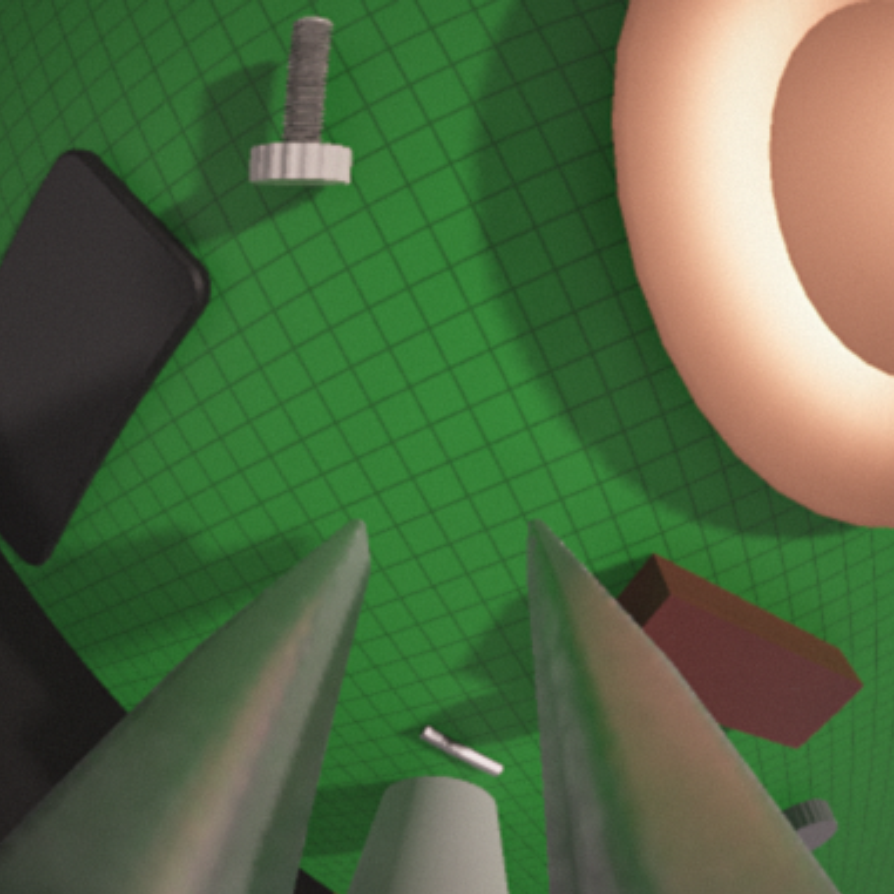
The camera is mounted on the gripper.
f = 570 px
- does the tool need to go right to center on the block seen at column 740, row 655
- yep
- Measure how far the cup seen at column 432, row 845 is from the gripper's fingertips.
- 13.2 centimetres
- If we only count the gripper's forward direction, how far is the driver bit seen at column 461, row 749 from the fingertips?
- 2.5 centimetres
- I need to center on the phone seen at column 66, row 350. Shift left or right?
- left
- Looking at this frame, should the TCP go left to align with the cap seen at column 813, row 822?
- nope
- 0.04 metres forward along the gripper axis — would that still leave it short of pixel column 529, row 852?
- nope
